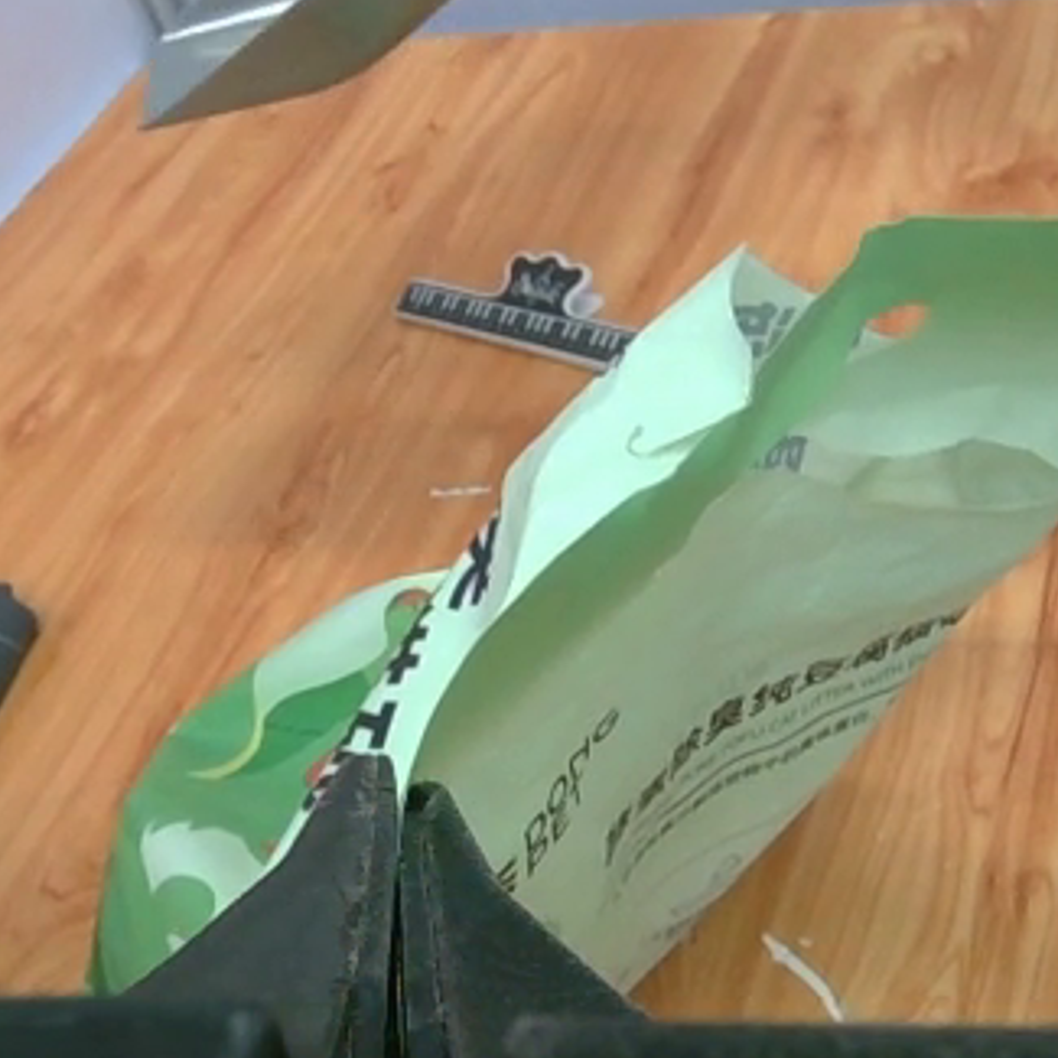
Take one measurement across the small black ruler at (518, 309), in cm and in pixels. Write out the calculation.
Real span ≈ 4.5 cm
Opposite edges: (509, 345), (534, 254)
Span in pixels = √((534 - 509)² + (345 - 254)²) = 94 px
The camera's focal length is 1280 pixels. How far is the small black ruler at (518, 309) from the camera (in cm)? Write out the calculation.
Distance = focal length × real span / span in pixels = 1280 × 4.5 / 94 = 61.3 cm
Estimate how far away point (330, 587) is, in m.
0.52
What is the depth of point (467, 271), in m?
0.63
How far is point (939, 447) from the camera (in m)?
0.24
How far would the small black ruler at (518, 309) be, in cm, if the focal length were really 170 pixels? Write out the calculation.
Distance = focal length × real span / span in pixels = 170 × 4.5 / 94 = 8.1 cm
